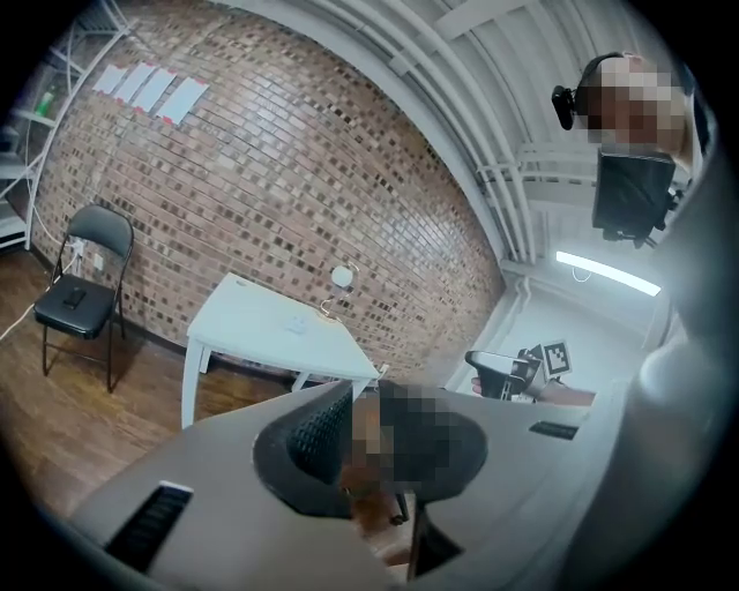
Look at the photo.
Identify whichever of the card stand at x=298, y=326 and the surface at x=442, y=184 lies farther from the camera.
surface at x=442, y=184

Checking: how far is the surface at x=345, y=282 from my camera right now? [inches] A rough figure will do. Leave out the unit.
44

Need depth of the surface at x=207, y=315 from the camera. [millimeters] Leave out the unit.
463

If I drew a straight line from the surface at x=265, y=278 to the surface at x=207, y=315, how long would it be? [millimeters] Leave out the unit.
580

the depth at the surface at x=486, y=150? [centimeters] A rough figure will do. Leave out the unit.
104

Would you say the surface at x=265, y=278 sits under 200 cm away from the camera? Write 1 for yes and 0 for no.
1

